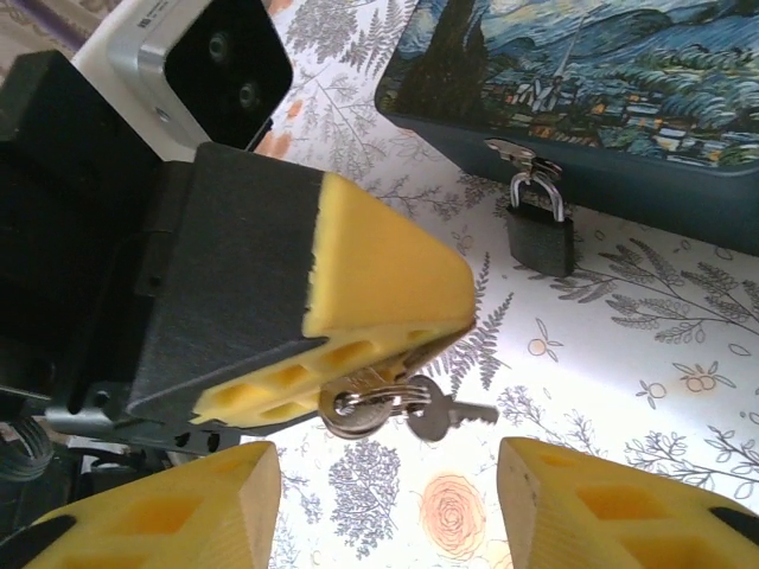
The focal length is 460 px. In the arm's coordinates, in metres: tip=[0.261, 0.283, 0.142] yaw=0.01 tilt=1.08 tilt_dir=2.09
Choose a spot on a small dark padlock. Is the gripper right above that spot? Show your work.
Small dark padlock: pixel (541, 231)
Going straight down, the gripper lands at: (610, 474)
Gap right in the picture: about 0.002 m
Gap up in the picture: about 0.096 m
Picture right, in the arm's axes = (cos(yaw), sin(yaw)) = (cos(0.01), sin(0.01)) = (1.000, 0.010)
Picture up, in the arm's axes = (-sin(yaw), cos(yaw)) = (-0.010, 1.000)
Move = gap right * picture right + gap up * picture up = 0.002 * (1.000, 0.010) + 0.096 * (-0.010, 1.000) = (0.001, 0.096) m
Goal = tip + move = (0.261, 0.283) + (0.001, 0.096) = (0.262, 0.379) m
Distance to move = sqrt(0.001^2 + 0.096^2) = 0.096 m
Lined up (within 0.02 m)? 0.096 >= 0.02, so no
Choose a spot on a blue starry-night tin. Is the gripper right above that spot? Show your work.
Blue starry-night tin: pixel (593, 71)
Going straight down, the gripper lands at: (610, 474)
Gap right in the picture: about 0.046 m, after correcting for the viewing angle (in raw pixels, the point is left of the landing spot)
Gap up in the picture: about 0.117 m
Picture right, in the arm's axes = (cos(yaw), sin(yaw)) = (cos(0.01), sin(0.01)) = (1.000, 0.010)
Picture up, in the arm's axes = (-sin(yaw), cos(yaw)) = (-0.010, 1.000)
Move = gap right * picture right + gap up * picture up = 0.046 * (1.000, 0.010) + 0.117 * (-0.010, 1.000) = (0.045, 0.117) m
Goal = tip + move = (0.261, 0.283) + (0.045, 0.117) = (0.306, 0.400) m
Distance to move = sqrt(0.045^2 + 0.117^2) = 0.125 m
Lined up (within 0.02 m)? 0.125 >= 0.02, so no
